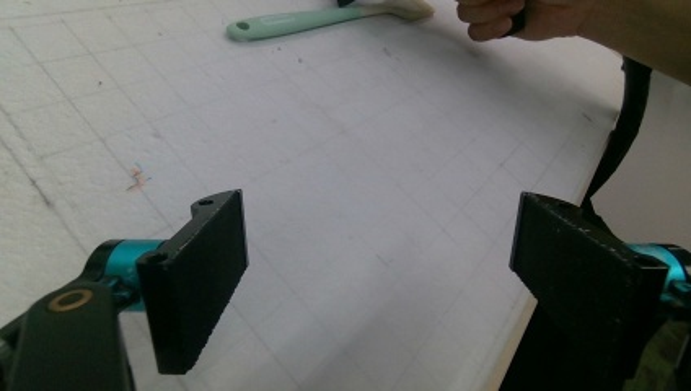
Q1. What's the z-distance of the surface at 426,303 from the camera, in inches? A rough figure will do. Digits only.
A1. 6

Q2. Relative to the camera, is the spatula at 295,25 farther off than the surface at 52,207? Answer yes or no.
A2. yes

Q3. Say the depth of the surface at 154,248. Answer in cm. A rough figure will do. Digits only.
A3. 7

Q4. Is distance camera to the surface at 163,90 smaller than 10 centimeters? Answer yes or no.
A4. no

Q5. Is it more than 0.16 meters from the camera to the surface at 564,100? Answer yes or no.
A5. yes

